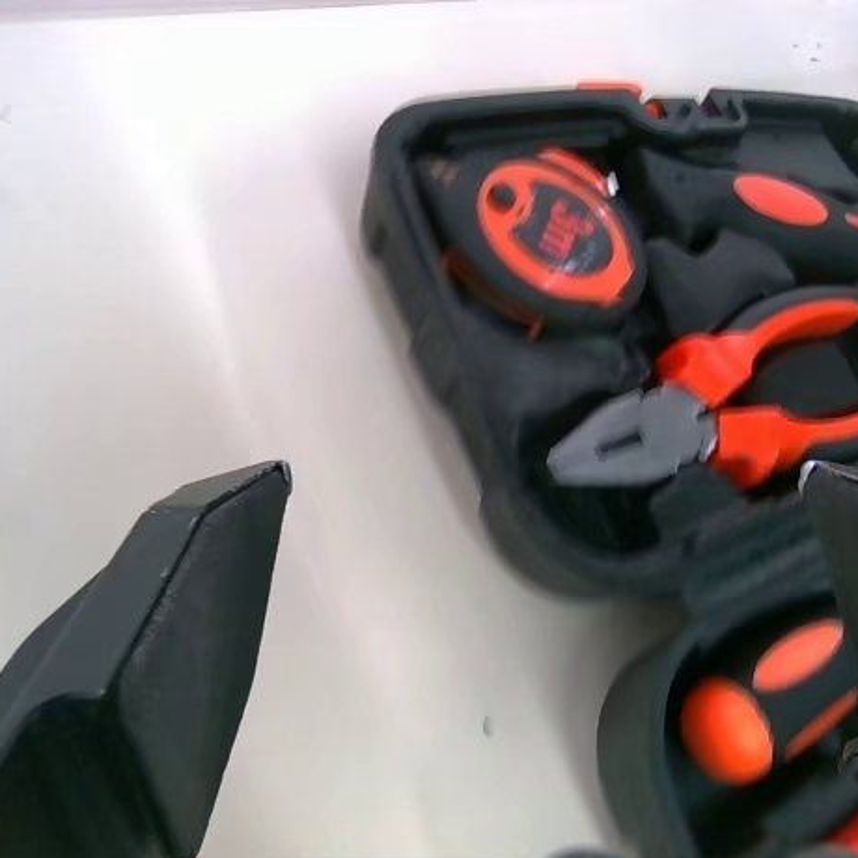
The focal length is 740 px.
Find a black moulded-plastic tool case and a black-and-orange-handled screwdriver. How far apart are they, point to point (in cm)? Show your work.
Black moulded-plastic tool case: at (512, 390), depth ≈ 17.4 cm
Black-and-orange-handled screwdriver: at (784, 689), depth ≈ 16.3 cm
Difference in the image plane ≈ 9.1 cm
Depth difference = 17.4 - 16.3 = 1.1 cm
Distance = √(difference in the image plane² + depth difference²) = √(9.1² + 1.1²) = 9.2 cm
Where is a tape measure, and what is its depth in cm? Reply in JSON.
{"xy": [539, 237], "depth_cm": 19.1}
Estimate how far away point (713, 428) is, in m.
0.19
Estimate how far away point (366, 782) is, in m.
0.15
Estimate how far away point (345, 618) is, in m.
0.17
